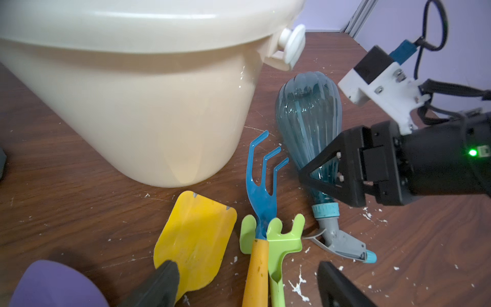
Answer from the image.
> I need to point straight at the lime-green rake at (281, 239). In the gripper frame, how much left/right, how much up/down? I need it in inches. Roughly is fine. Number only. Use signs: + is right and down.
(2, 3)
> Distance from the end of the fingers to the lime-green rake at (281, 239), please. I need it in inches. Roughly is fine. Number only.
4
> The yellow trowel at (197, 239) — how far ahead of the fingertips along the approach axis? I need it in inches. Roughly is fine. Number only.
3
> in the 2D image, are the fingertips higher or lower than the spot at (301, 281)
higher
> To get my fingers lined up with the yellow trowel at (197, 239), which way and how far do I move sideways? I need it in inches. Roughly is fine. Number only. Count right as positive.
-2
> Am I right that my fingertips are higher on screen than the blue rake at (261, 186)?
no
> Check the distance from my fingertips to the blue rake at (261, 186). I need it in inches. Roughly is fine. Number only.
5
